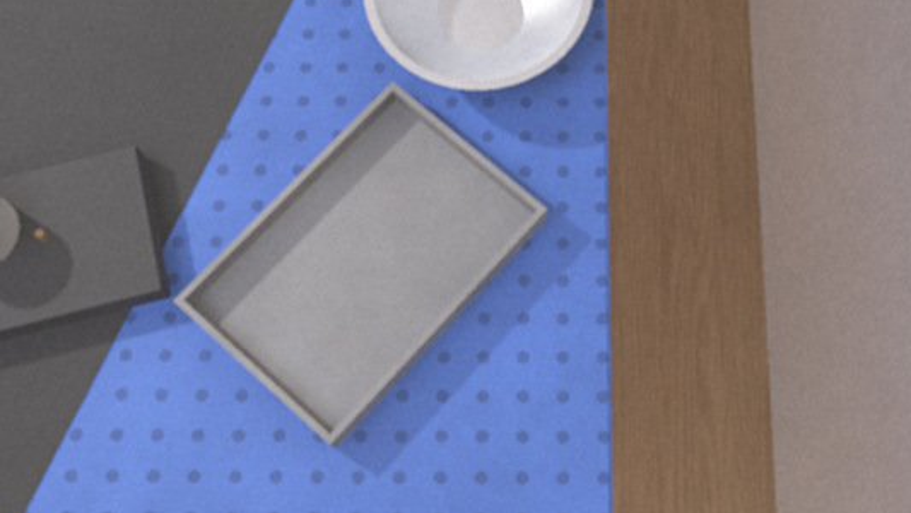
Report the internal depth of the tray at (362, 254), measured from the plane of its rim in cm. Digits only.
1.1
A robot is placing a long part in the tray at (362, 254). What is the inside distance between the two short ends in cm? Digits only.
13.9
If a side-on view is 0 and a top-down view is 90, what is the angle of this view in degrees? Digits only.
73
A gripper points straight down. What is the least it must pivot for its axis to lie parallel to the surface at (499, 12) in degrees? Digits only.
90
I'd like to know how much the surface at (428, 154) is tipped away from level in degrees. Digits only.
0
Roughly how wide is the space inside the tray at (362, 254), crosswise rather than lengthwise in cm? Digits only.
9.3
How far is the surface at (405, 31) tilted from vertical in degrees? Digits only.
49
